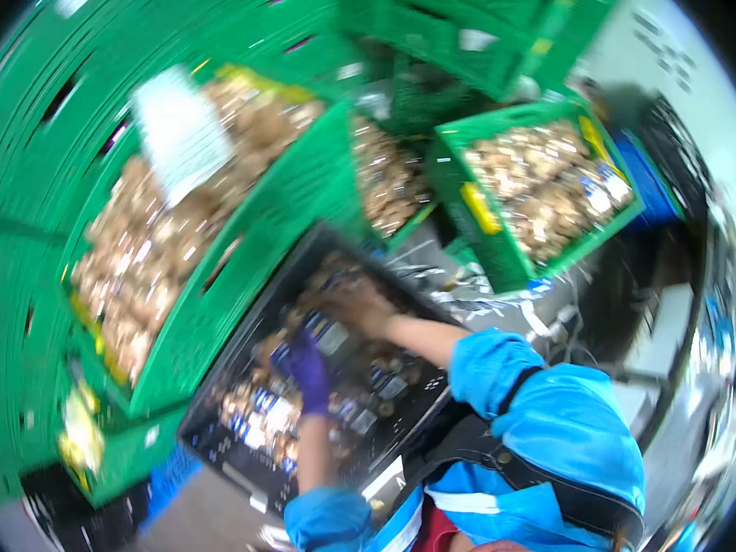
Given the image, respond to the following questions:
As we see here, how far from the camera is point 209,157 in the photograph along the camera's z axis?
13.30 inches

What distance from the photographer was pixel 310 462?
0.380m

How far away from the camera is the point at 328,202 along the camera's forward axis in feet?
1.681

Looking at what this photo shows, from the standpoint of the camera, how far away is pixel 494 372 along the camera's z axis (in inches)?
11.14

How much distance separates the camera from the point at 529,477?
16.6 cm

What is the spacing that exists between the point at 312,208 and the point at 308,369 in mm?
311

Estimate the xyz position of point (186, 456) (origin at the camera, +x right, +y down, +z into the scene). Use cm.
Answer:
(-94.1, 92.8, 102.4)

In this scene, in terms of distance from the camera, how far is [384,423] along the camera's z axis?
603 mm

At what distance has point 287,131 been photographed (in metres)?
0.357

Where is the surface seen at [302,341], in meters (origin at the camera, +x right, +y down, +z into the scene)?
(-0.133, 0.131, 0.554)

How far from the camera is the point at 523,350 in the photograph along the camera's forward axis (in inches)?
11.87

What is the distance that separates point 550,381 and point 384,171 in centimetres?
91.2

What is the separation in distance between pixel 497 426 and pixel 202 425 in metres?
0.643

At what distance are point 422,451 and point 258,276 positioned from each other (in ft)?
1.557

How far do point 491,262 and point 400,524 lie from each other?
1.829ft

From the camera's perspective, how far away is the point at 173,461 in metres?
1.042

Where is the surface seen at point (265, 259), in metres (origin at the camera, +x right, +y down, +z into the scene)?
(-0.170, -0.029, 0.451)

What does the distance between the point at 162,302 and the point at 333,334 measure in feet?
1.091
